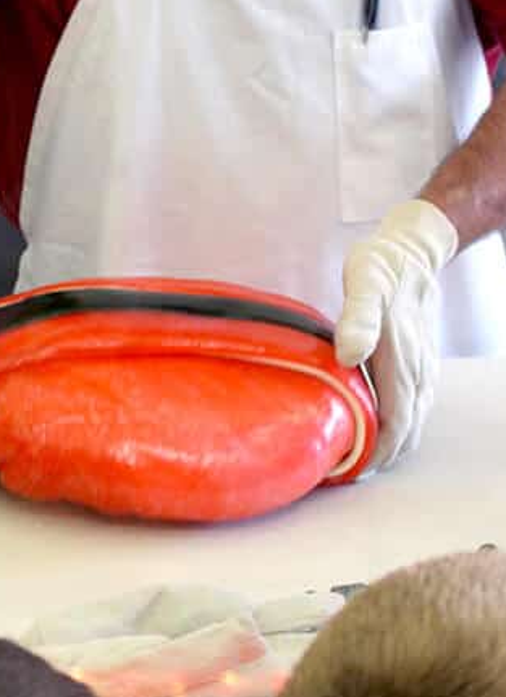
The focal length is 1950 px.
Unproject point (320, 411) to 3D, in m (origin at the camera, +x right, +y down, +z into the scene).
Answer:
(0.05, 0.05, 1.52)

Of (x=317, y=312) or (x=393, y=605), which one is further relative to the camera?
(x=317, y=312)

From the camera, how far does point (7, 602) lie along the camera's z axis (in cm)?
139

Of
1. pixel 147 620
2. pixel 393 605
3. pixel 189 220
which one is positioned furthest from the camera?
pixel 189 220

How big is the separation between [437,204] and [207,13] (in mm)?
290

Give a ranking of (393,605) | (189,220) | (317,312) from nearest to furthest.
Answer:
(393,605) → (317,312) → (189,220)

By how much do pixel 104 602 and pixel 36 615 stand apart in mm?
50

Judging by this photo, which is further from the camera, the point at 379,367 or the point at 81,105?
the point at 81,105

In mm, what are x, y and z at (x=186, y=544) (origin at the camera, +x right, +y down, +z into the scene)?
(-51, 149, 1490)

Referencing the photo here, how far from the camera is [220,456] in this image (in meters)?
1.48

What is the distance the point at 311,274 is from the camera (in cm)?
193

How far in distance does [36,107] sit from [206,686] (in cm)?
86

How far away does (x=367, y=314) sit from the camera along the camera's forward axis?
157 centimetres

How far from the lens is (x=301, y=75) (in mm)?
1889

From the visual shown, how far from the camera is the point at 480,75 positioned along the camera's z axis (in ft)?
6.72

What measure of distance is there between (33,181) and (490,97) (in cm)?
49

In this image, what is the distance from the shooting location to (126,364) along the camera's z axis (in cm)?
151

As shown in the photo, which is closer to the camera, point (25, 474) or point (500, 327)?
point (25, 474)

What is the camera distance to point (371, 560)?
57.5 inches

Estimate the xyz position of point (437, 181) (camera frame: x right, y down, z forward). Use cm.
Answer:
(18, -16, 185)

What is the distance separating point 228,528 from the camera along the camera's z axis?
152 centimetres

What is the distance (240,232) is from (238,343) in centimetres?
41

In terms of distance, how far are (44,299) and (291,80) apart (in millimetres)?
451
